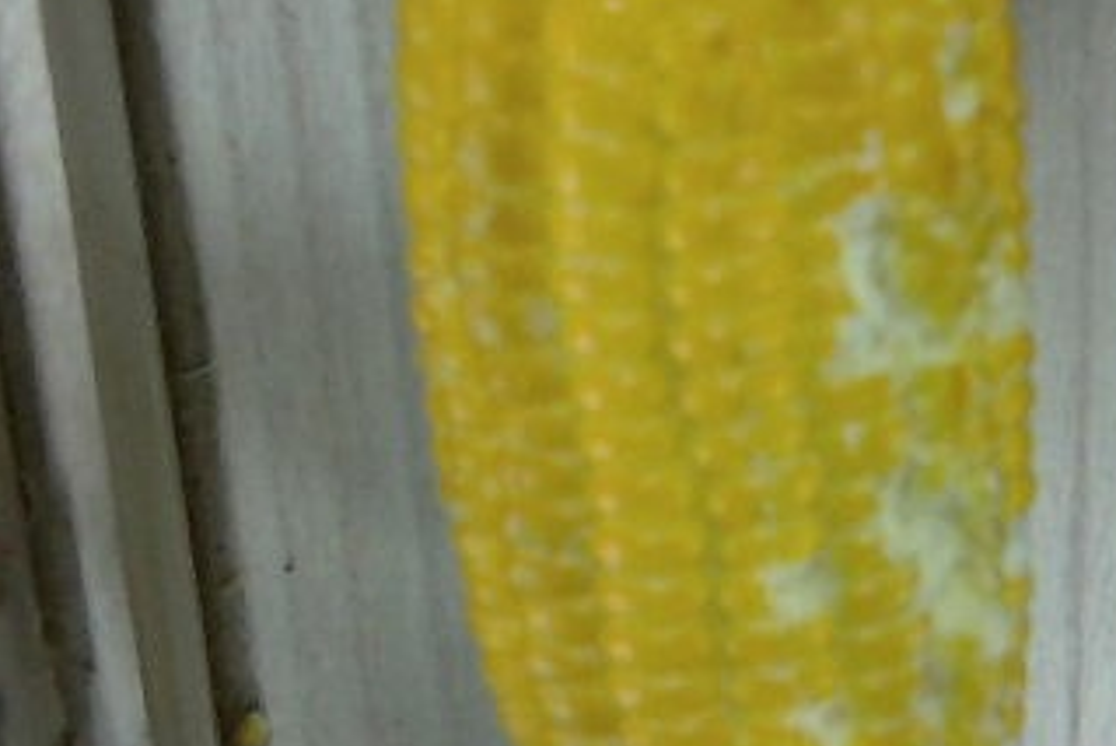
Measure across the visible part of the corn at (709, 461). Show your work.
True size ≈ 4.8 cm
Edges: (441, 478), (1027, 441)
Size in pixels = sqrt((1027 - 441)^2 + (478 - 441)^2) = 587 px
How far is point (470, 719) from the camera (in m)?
0.232
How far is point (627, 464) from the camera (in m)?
0.122
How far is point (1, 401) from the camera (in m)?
0.170
